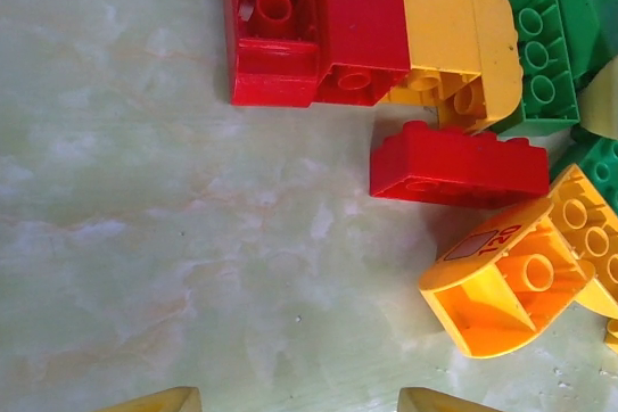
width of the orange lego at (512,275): 2 in
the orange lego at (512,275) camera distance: 6 in
